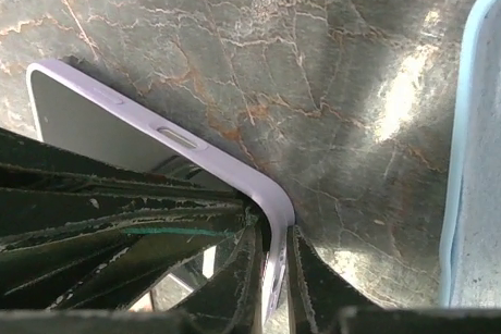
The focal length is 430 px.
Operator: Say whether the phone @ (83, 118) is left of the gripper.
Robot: Yep.
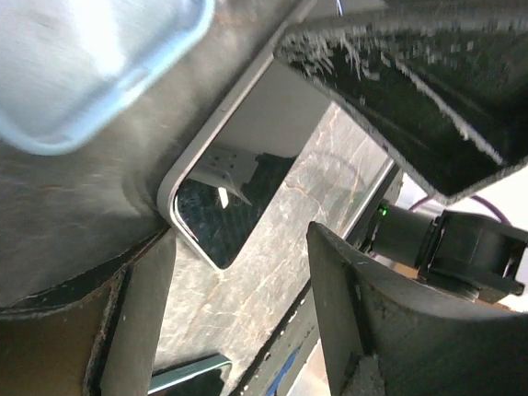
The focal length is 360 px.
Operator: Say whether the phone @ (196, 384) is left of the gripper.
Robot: Yep.
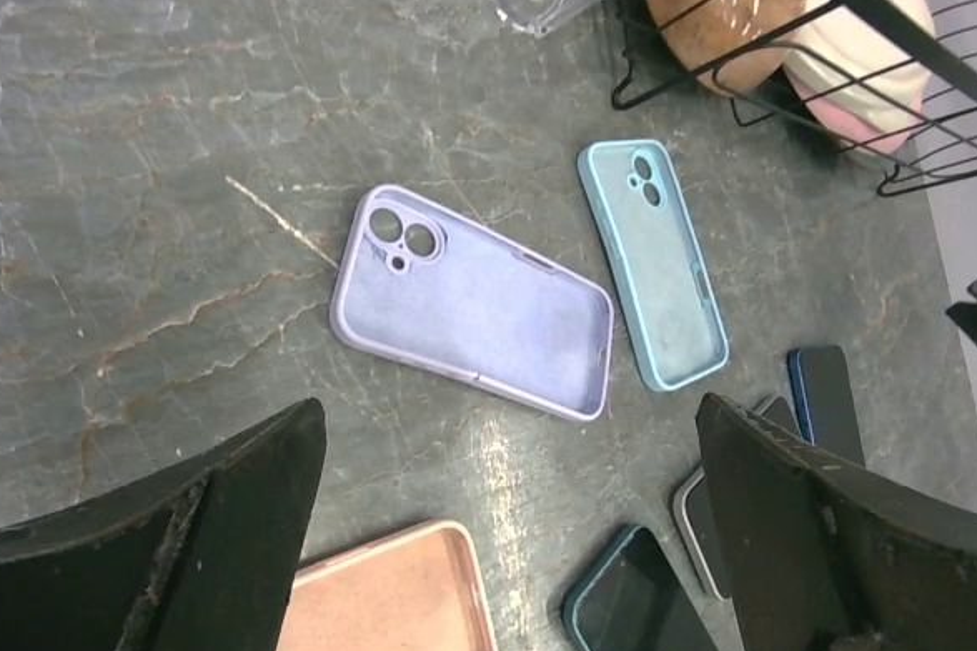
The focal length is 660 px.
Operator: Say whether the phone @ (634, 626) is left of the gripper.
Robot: Nope.
